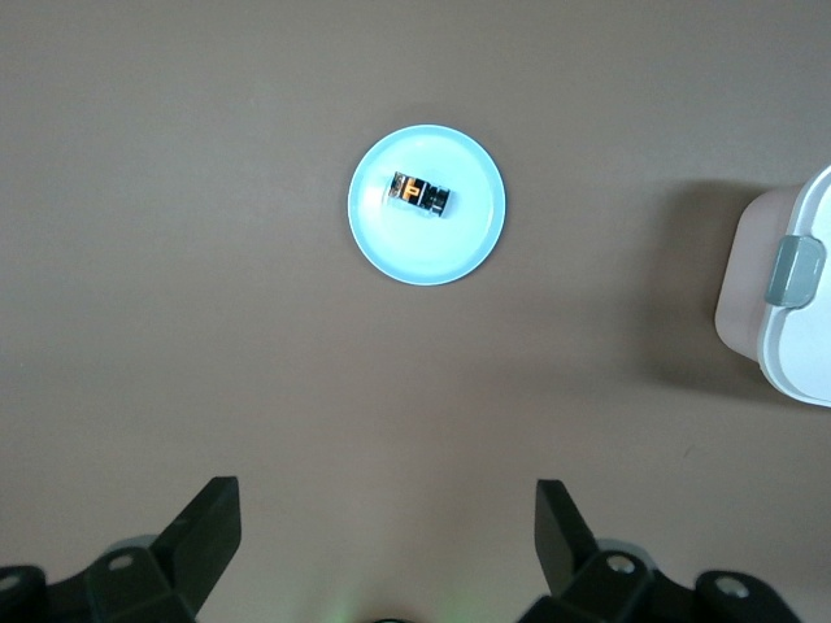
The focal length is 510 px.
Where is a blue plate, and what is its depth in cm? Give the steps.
Location: (420, 247)
Edge pixels: (426, 125), (426, 284)
Apparent size = 284 − 125 = 159 px
True size ≈ 18.5 cm
Depth = focal length × true size / apparent size = 510 × 18.5 / 159 = 59.3 cm
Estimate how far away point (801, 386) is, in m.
0.474
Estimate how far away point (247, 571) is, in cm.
69.5
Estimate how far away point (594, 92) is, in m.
0.580
